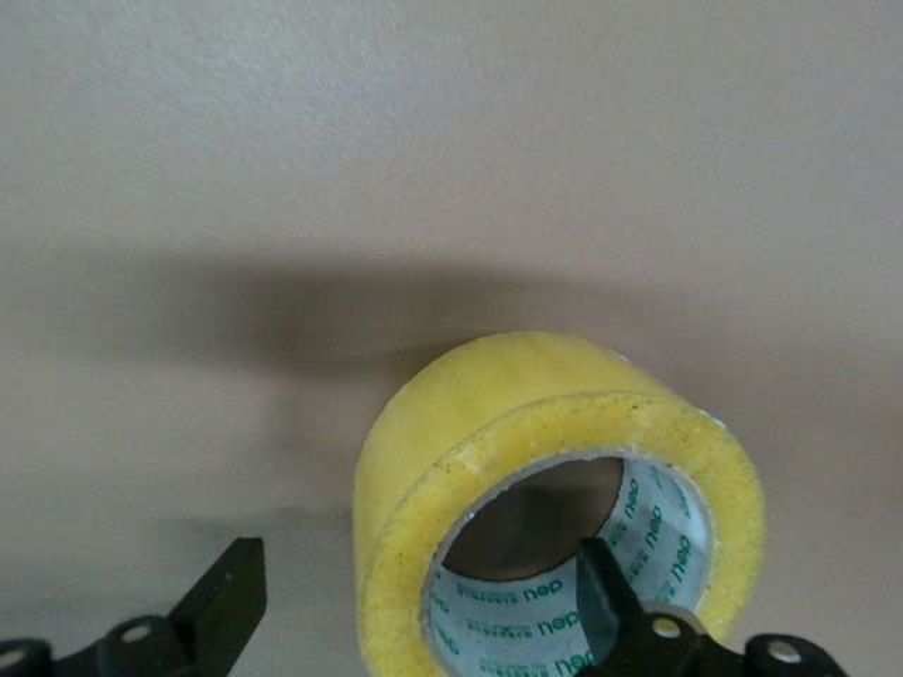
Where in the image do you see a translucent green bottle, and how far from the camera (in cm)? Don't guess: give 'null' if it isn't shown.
null

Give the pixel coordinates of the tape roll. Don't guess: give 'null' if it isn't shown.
column 558, row 502

